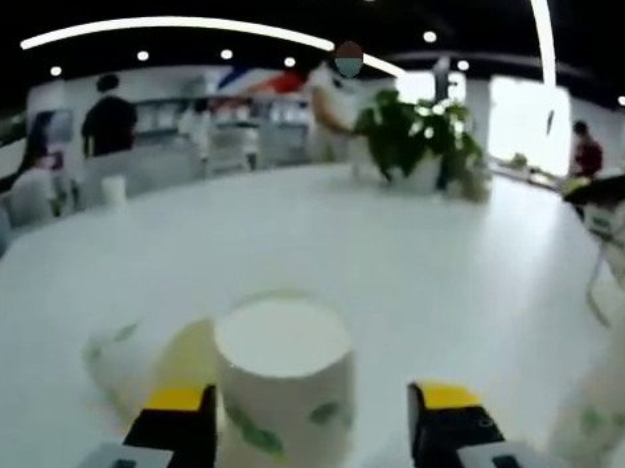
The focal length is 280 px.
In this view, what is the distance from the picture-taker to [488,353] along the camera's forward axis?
19.0 cm

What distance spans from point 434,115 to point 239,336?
2.541 feet

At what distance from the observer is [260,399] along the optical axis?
0.266ft

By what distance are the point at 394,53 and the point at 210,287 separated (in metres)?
5.56

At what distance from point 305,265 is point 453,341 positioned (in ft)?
0.65

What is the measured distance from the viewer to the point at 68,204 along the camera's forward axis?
2.827ft

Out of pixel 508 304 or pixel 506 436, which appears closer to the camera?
pixel 506 436

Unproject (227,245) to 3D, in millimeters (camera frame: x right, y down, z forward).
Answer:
(-128, 15, 412)

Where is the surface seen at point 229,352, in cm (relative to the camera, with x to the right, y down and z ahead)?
(-2.9, 4.0, 8.7)

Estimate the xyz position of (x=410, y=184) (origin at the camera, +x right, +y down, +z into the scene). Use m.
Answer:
(0.295, -0.155, 0.808)

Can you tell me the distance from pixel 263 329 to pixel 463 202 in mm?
775

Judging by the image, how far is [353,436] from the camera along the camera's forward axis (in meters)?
0.13

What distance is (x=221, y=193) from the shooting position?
2.568 feet

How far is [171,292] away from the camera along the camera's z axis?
281 mm

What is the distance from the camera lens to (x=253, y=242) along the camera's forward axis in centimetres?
42.1

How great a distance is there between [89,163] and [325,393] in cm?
105.4

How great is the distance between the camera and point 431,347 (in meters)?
0.21

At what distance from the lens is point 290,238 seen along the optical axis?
436 millimetres

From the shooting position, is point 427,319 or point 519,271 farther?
point 519,271

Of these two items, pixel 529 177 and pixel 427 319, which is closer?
pixel 427 319

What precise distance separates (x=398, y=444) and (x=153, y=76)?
5749 millimetres

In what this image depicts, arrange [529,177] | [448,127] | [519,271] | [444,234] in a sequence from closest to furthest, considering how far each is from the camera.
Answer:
[519,271] < [444,234] < [448,127] < [529,177]

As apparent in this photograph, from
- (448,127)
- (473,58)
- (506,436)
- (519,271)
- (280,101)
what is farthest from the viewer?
(280,101)
